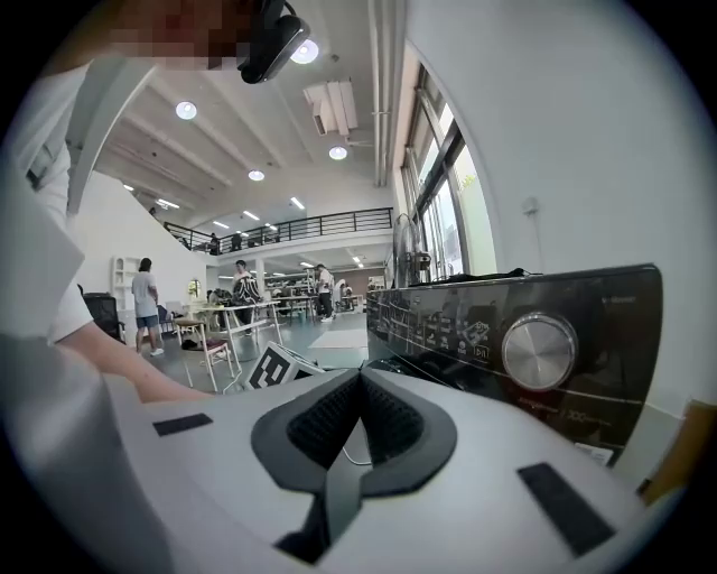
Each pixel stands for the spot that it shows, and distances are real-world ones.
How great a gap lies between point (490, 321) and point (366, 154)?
6.656 metres

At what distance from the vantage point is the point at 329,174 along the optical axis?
18.275 ft

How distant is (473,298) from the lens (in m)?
0.166

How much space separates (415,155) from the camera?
11.514 ft

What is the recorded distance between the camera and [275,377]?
0.154 m

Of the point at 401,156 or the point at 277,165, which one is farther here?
the point at 277,165

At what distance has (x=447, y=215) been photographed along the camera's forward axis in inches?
91.17

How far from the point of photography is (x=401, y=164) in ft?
14.289

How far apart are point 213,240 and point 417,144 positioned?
8.153 m

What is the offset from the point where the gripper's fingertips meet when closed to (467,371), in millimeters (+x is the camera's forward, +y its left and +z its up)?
(59, -131, -49)

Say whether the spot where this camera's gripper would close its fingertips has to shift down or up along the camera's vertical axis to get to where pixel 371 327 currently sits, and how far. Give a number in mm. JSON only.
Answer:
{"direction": "down", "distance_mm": 80}

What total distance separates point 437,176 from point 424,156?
1.299m

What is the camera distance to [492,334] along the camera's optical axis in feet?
0.460

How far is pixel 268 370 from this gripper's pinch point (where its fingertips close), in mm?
120

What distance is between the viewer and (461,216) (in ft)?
6.151

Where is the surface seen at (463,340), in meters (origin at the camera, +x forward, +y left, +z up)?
(0.176, -0.120, -0.065)

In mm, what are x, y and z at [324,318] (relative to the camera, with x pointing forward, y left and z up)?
(4711, 1049, -978)

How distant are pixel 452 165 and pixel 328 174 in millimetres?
5079

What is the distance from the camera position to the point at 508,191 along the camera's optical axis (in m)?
0.783

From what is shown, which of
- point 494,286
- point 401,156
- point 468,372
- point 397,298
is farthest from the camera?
point 401,156

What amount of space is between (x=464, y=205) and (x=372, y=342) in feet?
7.159

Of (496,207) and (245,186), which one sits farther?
(245,186)

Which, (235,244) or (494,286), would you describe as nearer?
(494,286)

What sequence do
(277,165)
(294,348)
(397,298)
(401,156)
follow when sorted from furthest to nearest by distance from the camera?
(277,165) → (401,156) → (294,348) → (397,298)

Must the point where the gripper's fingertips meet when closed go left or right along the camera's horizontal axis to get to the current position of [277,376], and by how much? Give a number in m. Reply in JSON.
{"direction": "left", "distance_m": 0.081}

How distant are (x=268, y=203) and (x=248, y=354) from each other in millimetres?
5865

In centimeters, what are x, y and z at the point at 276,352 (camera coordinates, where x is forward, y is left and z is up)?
(17.4, 9.7, -7.8)
